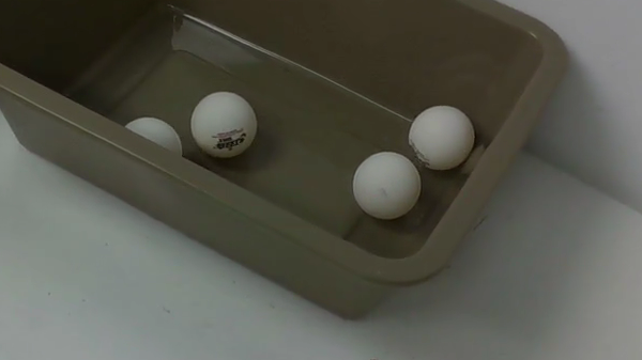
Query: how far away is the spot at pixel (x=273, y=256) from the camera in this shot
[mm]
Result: 518mm
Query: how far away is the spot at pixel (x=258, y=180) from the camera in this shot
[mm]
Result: 599mm
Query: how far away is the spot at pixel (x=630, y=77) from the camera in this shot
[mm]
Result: 587mm
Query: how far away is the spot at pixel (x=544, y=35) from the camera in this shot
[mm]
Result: 583mm
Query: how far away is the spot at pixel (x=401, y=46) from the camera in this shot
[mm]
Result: 629mm
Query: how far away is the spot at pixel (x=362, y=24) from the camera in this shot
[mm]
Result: 634mm
